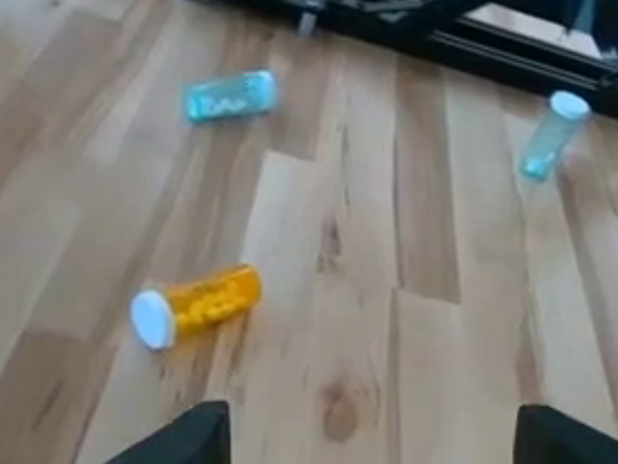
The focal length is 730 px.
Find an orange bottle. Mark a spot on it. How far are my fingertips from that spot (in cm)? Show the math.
Where the fingertips would meet: at (388, 439), depth ≈ 11.0 cm
Orange bottle: at (184, 308), depth ≈ 34.7 cm
Forward = object depth - fingertip depth = 34.7 - 11.0 = 23.7 cm
Right of the fingertips ≈ -7.5 cm
Down from the fingertips ≈ -2.1 cm
Straight-line distance = √(forward² + right² + down²) = √(23.7² + (-7.5)² + (-2.1)²) = 24.9 cm
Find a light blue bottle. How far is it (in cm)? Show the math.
Position in the image: (242, 95)
Opposite edges: (187, 103), (276, 89)
Size in the image = √((276 - 187)² + (103 - 89)²) = 90 px
Real size ≈ 6.4 cm
Depth = focal length · real size / size in the image = 730 · 6.4 / 90 = 51.9 cm
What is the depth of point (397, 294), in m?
0.422
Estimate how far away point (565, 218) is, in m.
0.531
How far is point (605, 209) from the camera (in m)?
0.554
